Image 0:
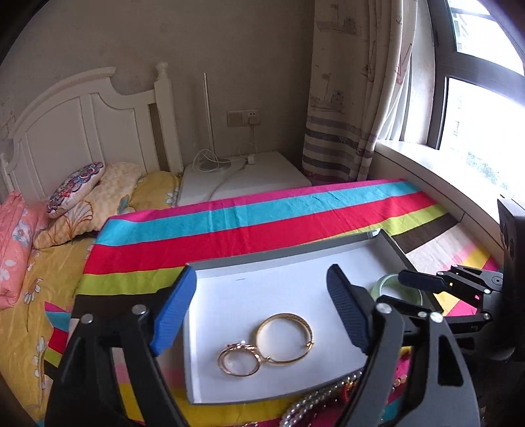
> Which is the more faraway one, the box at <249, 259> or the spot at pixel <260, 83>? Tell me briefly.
The spot at pixel <260, 83> is the farther one.
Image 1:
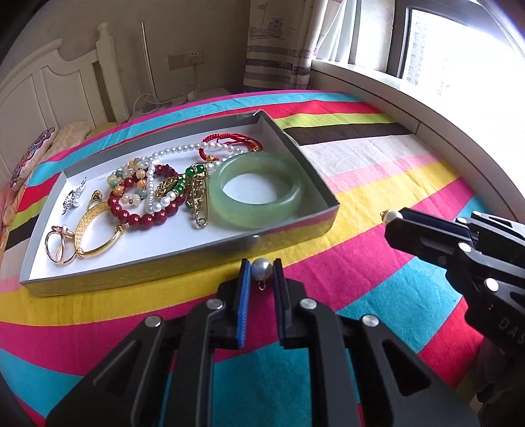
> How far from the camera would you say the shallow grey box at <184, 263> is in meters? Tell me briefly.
0.115 metres from the camera.
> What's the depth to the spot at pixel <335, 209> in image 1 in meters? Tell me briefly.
The spot at pixel <335, 209> in image 1 sits about 0.124 metres away.
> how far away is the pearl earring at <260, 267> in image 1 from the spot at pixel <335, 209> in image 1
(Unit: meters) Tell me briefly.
approx 0.060 metres
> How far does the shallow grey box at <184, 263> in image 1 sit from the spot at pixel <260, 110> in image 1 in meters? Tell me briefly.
Just about 0.198 metres.
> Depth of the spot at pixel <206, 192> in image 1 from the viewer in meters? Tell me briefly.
That's 0.167 metres.
